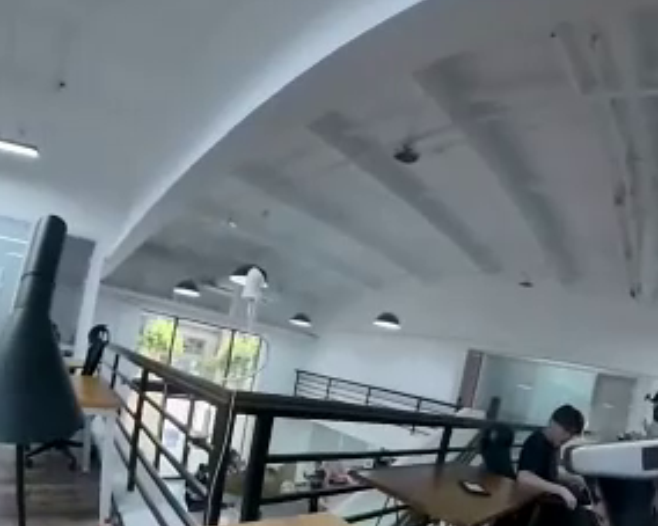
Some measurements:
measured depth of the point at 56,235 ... 0.44 meters.
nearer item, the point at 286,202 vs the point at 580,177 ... The point at 580,177.
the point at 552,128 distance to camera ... 2.91 meters.
